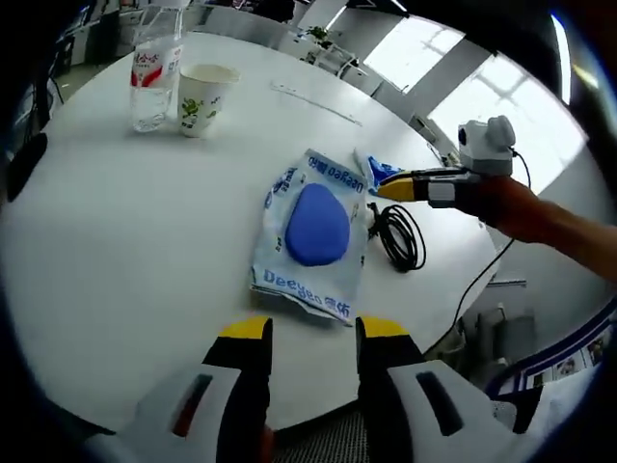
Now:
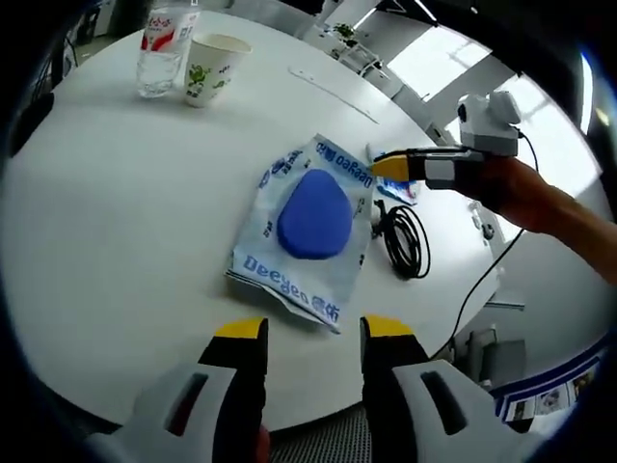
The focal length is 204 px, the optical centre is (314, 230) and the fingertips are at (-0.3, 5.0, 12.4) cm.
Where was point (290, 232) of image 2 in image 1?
[298, 245]
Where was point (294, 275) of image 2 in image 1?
[307, 281]
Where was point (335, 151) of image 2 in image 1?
[327, 164]
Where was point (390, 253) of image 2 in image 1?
[388, 250]
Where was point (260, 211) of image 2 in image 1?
[269, 229]
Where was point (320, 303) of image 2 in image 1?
[331, 302]
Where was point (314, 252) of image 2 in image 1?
[320, 259]
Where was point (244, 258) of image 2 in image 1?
[262, 272]
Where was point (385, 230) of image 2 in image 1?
[380, 229]
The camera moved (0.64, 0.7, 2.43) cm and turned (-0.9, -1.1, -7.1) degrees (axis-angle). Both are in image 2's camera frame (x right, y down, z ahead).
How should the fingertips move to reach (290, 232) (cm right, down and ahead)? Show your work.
In image 1: (298, 245)
Lens distortion: small
With the camera's turn undone = (298, 245) rotated by (0.9, 1.1, 7.1) degrees = (300, 240)
Shift in x = 300 - 290 = 10 px
Pixels from centre = 300 - 314 = -14 px
Depth = (focal length × move right - pixels from centre × move ahead) / shift = (204 × 0.64 - (-14) × 2.43) / 10 = (130.56 - (-34.02)) / 10 = 164.58 / 10 = 16.5 cm
Right of the camera = (x - centre x) × depth / focal length = (290 - 314) × 16.5 / 204 = -1.9 cm
Down from the camera = (y - centre y) × depth / focal length = (232 - 230) × 16.5 / 204 = 0.2 cm
From the fingertips = (right, down, depth) - fingertips = (-1.9, 0.2, 16.5) - (-0.3, 5.0, 12.4) = (-1.6, -4.8, 4.1) cm
If I closed now, would that point be between the fingertips? no
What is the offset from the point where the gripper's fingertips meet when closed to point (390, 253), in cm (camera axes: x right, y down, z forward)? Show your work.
In image 1: (388, 250)
Lens distortion: small
With the camera's turn undone = (388, 250) rotated by (0.9, 1.1, 7.1) degrees = (389, 256)
Shift in y = 256 - 253 = 3 px, too small to triangulate
Estimated depth ≈ 24.3 cm
Right of the camera ≈ 9.6 cm
Down from the camera ≈ 2.9 cm
From the fingertips = (right, down, depth) - fingertips = (9.6, 2.9, 24.3) - (-0.3, 5.0, 12.4) = (9.9, -2.1, 11.9) cm
If I closed now, would that point be between the fingertips? no
